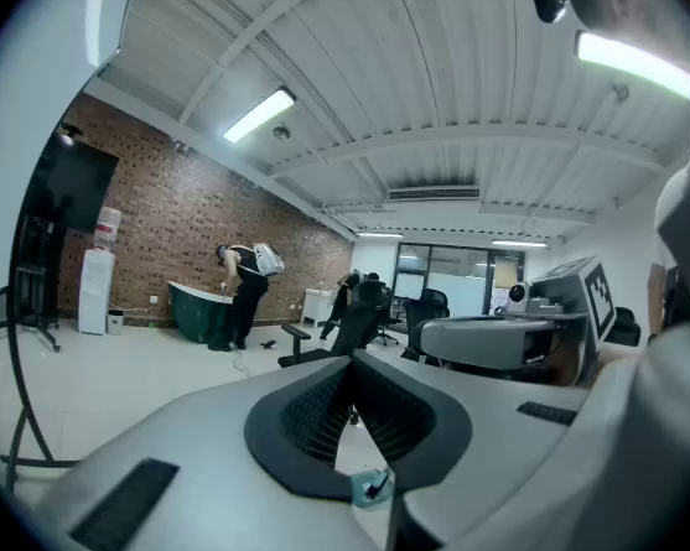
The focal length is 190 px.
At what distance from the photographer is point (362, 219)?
15.616ft

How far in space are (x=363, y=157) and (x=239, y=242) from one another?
2315 millimetres

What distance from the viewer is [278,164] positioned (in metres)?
2.83

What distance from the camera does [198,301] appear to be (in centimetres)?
184.9

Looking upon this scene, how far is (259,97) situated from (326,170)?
61.01 inches

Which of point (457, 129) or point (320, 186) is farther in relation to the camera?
point (320, 186)

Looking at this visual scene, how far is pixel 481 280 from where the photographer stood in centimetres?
420.3

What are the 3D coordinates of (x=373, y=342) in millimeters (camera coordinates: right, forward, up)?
(573, 3693, -1369)

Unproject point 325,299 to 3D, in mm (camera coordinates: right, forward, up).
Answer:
(-445, 4187, -532)

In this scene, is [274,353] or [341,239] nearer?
[274,353]

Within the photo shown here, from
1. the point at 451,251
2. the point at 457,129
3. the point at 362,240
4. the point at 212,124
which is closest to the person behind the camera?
the point at 457,129

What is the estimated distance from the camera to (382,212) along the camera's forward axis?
3665 millimetres

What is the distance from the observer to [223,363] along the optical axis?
170.8 cm

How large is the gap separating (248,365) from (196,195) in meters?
2.31

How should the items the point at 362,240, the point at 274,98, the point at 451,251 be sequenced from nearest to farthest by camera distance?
the point at 274,98, the point at 451,251, the point at 362,240

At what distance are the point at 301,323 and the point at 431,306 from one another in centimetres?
312.1

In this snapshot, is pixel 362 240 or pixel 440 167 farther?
pixel 362 240

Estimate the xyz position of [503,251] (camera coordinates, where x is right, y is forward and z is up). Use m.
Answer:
(4.141, 3.973, 0.559)

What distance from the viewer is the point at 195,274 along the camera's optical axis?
2.25 meters

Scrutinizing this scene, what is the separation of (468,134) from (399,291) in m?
4.24

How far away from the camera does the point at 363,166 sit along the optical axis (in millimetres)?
2534

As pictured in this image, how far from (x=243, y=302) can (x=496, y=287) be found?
5414mm

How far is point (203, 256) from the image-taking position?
231.6cm
